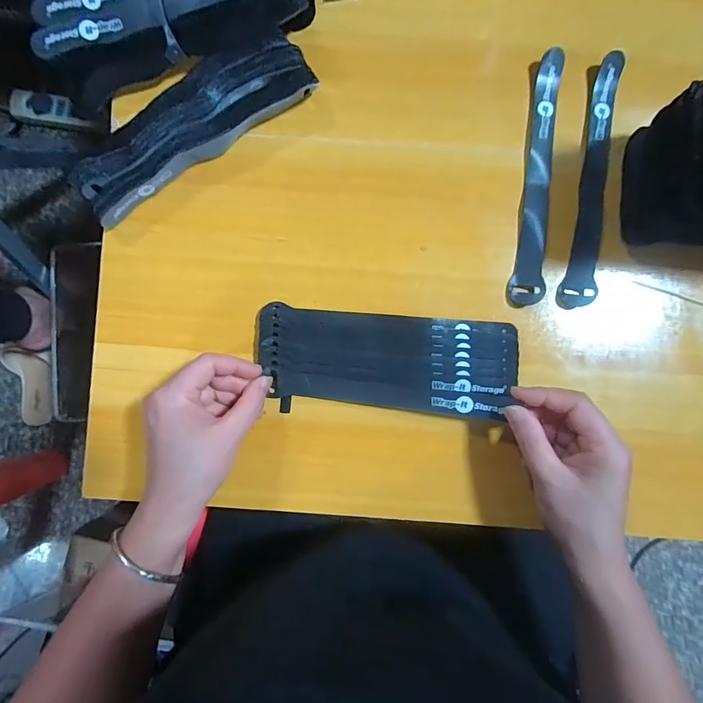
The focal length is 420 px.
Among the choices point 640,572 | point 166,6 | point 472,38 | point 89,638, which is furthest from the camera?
point 640,572

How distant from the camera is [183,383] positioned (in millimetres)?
278

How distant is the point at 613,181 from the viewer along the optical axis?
1.126 feet

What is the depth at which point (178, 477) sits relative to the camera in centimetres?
27.4

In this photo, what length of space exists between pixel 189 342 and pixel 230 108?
0.621 feet

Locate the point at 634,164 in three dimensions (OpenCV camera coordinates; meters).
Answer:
(0.224, -0.148, 0.332)

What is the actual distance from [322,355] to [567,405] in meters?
0.18

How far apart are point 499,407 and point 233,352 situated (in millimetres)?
209

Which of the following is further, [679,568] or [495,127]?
[679,568]

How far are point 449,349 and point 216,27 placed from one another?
308 millimetres

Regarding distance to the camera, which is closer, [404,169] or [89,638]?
[89,638]

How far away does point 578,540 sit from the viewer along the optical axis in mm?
272

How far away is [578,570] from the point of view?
0.28m

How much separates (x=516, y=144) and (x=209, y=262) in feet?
0.88

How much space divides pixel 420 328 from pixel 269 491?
0.17 metres

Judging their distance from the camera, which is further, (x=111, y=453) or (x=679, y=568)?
(x=679, y=568)

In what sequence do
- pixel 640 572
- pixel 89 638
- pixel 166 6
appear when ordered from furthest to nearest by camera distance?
pixel 640 572 > pixel 166 6 > pixel 89 638

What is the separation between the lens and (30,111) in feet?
3.00

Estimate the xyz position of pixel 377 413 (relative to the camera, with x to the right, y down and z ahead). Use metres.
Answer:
(0.021, 0.050, 0.337)

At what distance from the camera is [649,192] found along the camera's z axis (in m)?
0.31

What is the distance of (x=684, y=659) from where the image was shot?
92.1 centimetres

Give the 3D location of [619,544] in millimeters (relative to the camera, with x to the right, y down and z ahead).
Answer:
(171, 124, 268)

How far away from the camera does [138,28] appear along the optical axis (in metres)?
0.32
